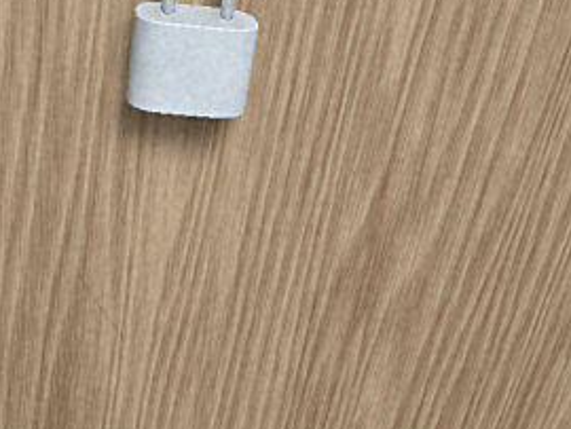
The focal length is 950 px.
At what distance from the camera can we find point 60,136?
0.326 metres

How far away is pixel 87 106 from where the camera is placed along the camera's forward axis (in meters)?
0.323

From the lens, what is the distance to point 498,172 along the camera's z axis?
1.192ft

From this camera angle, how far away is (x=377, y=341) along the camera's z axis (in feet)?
1.286

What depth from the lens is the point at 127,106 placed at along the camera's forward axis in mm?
326

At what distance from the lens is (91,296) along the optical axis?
360 millimetres

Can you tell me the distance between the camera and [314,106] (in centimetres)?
33.8

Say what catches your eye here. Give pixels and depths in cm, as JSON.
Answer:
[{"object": "charger", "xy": [191, 53], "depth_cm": 29.6}]
